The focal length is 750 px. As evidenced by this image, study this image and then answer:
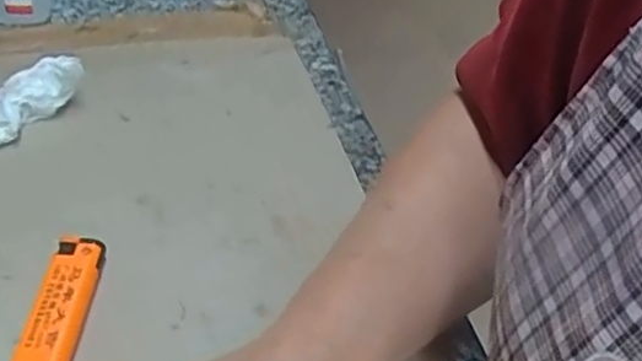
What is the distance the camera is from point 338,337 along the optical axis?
0.24m

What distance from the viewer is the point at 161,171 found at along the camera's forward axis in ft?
1.40

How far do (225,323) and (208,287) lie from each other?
0.02 m

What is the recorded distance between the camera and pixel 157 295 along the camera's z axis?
34.6 centimetres

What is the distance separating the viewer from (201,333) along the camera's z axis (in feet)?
1.11

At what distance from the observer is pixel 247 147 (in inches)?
18.04

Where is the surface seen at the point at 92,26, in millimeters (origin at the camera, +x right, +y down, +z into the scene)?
(-170, -114, 558)

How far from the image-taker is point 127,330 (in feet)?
1.09

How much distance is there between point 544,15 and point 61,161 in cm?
27.2

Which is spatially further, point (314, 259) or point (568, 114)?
point (314, 259)

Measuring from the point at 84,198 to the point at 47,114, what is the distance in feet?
0.28

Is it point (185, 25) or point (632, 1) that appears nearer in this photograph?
point (632, 1)

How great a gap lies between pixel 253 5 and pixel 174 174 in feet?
0.72

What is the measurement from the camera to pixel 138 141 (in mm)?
450

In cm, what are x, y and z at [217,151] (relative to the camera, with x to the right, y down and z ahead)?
(-6.2, -1.7, 44.7)

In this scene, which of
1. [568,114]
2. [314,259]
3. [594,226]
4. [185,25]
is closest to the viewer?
[594,226]

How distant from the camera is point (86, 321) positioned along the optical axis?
32.8 cm

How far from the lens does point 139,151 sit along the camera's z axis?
0.44 metres

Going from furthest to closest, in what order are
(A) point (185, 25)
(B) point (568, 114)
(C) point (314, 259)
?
1. (A) point (185, 25)
2. (C) point (314, 259)
3. (B) point (568, 114)

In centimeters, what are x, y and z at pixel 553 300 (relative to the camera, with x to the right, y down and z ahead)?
(7.2, 3.8, 24.0)

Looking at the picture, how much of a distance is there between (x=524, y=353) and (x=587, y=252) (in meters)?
0.04

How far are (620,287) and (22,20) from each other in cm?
48.5

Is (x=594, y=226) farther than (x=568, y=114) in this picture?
No
